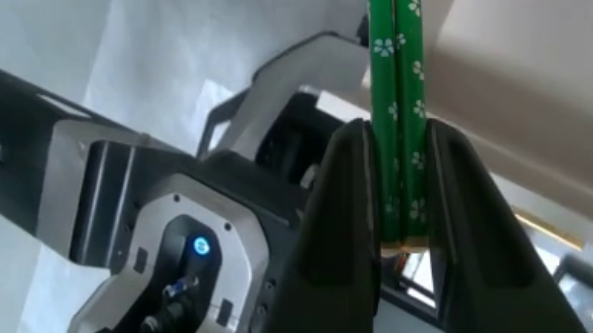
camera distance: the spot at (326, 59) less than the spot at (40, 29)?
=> Yes
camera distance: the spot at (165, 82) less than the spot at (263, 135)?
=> No
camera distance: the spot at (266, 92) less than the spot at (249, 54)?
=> Yes
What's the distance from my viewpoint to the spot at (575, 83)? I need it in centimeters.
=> 49.4 cm
